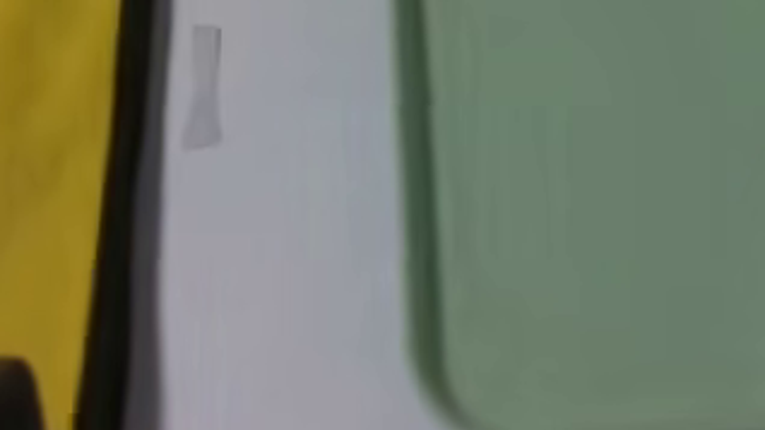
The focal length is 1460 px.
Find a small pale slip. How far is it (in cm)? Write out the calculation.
Location: (205, 87)
Edge pixels: (203, 25), (203, 147)
Apparent size = 147 - 25 = 122 px
Actual size: about 3.9 cm
Distance = focal length * actual size / apparent size = 1460 * 3.9 / 122 = 46.7 cm
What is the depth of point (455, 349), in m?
0.411
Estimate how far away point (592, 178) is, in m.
0.430
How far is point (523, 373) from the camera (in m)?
0.409
